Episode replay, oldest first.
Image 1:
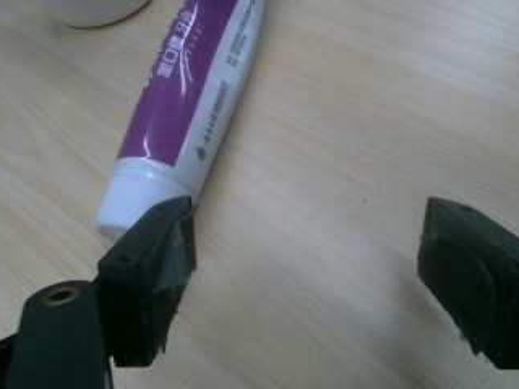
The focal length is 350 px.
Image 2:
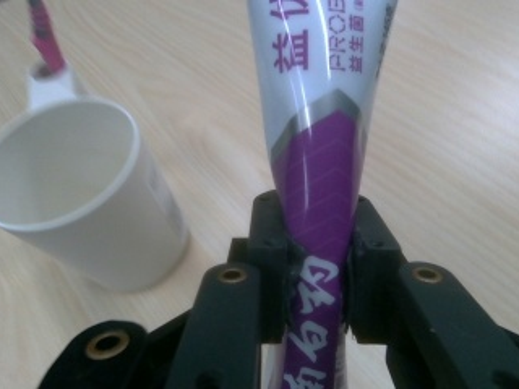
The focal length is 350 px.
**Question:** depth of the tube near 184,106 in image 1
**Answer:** About 12.7 cm

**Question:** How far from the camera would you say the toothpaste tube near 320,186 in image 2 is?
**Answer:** About 7.1 cm

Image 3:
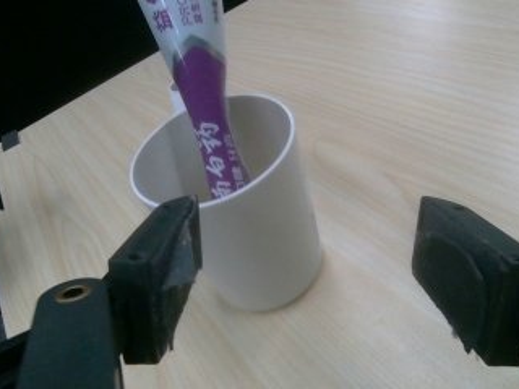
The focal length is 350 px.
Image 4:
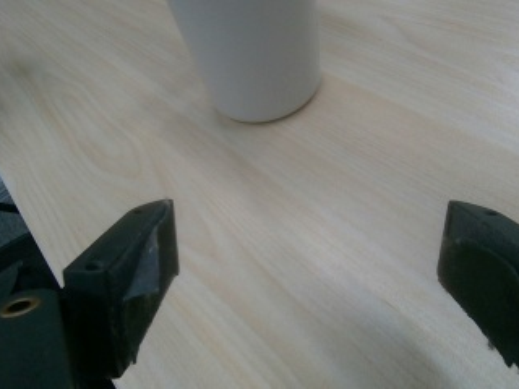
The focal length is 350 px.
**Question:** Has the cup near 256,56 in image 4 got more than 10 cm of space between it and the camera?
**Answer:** Yep

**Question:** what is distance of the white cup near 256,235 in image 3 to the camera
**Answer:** About 14.7 cm

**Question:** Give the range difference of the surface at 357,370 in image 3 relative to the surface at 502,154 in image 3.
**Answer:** About -6.1 cm

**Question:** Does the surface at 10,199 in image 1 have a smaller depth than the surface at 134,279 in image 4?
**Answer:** Nope

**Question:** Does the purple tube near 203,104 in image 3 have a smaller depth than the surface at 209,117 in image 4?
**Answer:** Yep

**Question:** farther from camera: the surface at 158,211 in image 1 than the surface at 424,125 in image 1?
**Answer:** Nope

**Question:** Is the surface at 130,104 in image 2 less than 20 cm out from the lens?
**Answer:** Nope

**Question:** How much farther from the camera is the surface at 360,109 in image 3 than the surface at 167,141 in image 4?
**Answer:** 8.4 cm

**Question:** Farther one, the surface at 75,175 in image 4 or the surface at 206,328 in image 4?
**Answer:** The surface at 75,175 in image 4

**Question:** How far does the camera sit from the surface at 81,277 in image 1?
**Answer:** About 13.1 cm

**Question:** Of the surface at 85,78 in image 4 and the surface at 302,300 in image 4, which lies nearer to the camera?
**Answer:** The surface at 302,300 in image 4

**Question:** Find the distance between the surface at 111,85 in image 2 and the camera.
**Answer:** About 34.2 cm

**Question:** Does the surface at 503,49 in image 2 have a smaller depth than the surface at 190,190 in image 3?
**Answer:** Nope

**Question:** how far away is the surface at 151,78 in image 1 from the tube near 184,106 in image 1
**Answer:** About 1.9 cm

